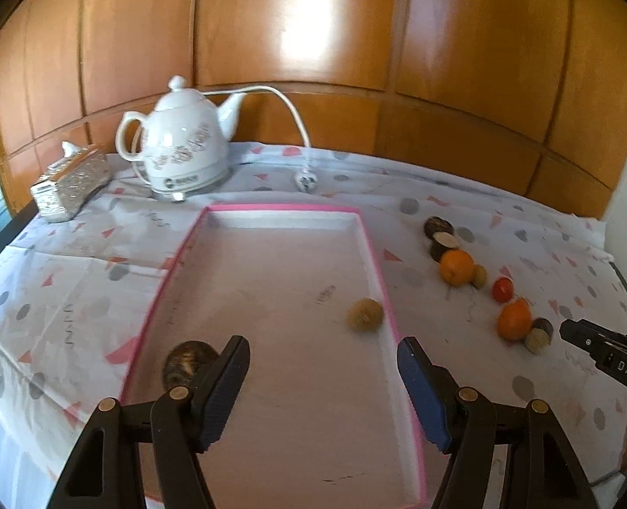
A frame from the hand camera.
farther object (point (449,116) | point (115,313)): point (449,116)
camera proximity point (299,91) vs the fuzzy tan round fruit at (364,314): the fuzzy tan round fruit at (364,314)
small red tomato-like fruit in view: yep
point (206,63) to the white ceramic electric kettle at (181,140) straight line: 22.4 centimeters
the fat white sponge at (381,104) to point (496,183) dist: fat white sponge not found
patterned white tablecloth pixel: (476,192)
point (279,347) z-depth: 19.7 centimeters
